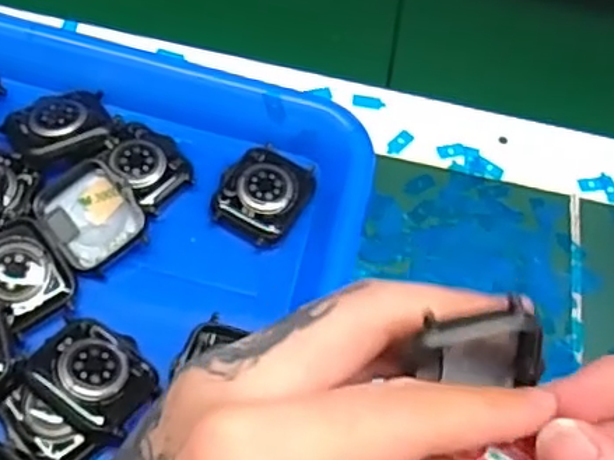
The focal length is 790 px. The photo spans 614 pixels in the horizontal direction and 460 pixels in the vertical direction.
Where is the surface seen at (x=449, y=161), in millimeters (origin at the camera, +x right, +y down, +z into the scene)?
(70, -34, 388)

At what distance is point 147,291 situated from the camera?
1.112 ft

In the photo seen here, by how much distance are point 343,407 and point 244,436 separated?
0.077 ft

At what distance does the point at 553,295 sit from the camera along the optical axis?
1.189 ft

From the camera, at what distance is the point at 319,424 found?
180 millimetres

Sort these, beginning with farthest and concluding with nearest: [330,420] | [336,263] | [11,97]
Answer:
[11,97] → [336,263] → [330,420]

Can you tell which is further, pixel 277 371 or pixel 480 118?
pixel 480 118

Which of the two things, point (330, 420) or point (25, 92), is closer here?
point (330, 420)

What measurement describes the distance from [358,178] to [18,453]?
0.17 metres

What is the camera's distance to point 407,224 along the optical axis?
0.37 metres

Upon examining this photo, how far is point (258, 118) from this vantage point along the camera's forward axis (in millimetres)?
366

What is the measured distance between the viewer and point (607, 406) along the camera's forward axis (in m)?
0.21

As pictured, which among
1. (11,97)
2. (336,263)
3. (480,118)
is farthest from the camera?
(480,118)

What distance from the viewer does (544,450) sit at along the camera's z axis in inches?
8.09

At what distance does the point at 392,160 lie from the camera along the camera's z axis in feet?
1.27

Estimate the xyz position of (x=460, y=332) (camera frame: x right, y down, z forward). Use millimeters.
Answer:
(38, 25, 199)

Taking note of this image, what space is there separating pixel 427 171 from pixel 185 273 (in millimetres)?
128

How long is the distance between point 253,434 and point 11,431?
158 millimetres

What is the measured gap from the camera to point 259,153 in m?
0.36

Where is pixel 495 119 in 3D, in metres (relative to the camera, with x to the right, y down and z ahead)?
(0.098, -0.057, 0.406)

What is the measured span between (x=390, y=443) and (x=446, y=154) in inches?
9.05

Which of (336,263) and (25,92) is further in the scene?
(25,92)

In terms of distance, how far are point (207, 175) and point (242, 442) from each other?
20.2 centimetres
